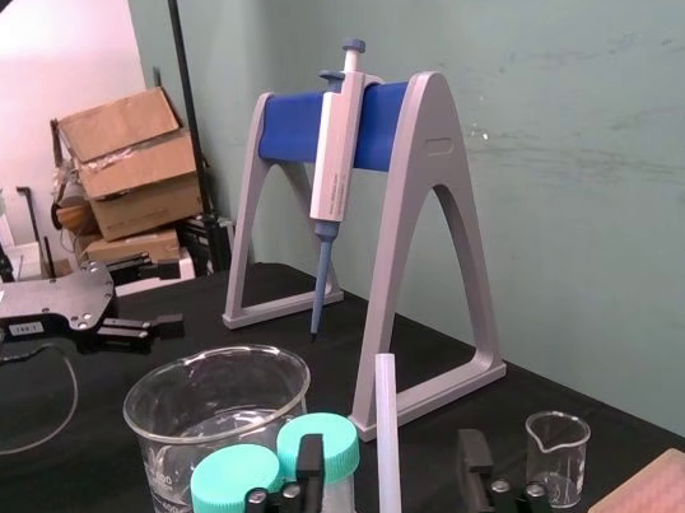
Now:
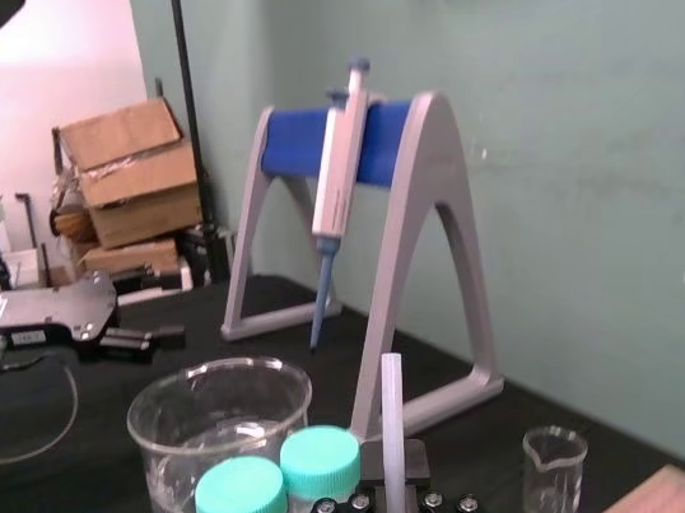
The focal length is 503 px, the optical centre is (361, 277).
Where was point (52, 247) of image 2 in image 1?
[55, 240]
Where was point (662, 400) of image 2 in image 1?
[667, 382]
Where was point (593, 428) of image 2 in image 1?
[597, 411]
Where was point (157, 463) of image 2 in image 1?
[155, 453]
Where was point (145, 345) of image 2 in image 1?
[143, 334]
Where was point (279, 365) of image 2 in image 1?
[276, 353]
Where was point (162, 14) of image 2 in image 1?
[157, 2]
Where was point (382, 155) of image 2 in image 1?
[380, 138]
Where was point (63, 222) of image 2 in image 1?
[64, 214]
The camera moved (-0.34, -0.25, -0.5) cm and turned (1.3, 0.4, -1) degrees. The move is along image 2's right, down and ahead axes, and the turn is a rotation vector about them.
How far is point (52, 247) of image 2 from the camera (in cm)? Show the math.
Match in image 1: (55, 240)
Lens distortion: small
Corrected for the turn = (55, 240) rotated by (-1.3, -0.4, 1) degrees = (51, 246)
Disparity in x = 51 − 52 = -1 px, too small to triangulate
Depth ≈ 237.5 cm
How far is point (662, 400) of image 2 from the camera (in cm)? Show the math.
Match in image 1: (667, 382)
Lens distortion: small
Corrected for the turn = (667, 382) rotated by (-1.3, -0.4, 1) degrees = (662, 399)
Disparity in y = 399 − 400 = -1 px, too small to triangulate
Depth ≈ 65.2 cm
